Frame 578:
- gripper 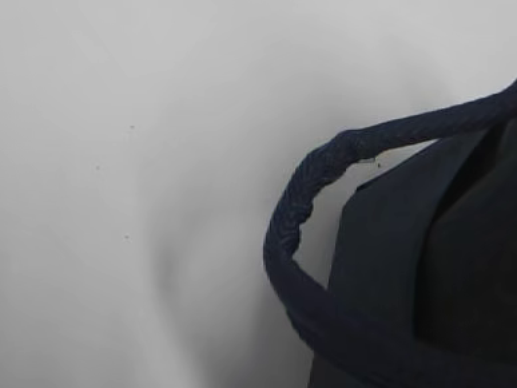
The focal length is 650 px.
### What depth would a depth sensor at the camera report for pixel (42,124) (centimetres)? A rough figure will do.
Close to 33 centimetres.

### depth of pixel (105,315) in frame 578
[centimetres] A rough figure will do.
About 31 centimetres from the camera.

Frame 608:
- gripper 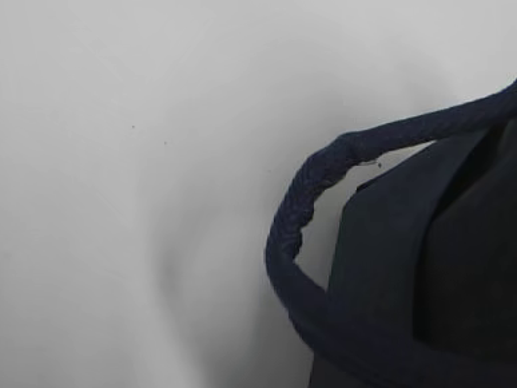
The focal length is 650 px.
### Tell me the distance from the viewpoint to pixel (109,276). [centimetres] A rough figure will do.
27 centimetres, roughly.

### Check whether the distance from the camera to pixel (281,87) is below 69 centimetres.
yep

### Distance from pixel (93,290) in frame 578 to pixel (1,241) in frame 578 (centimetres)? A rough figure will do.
It's about 5 centimetres.

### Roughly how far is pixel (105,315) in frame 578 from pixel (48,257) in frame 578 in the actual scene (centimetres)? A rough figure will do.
Roughly 4 centimetres in a straight line.

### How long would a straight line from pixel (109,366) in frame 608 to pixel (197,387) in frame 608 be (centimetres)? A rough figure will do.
Around 3 centimetres.

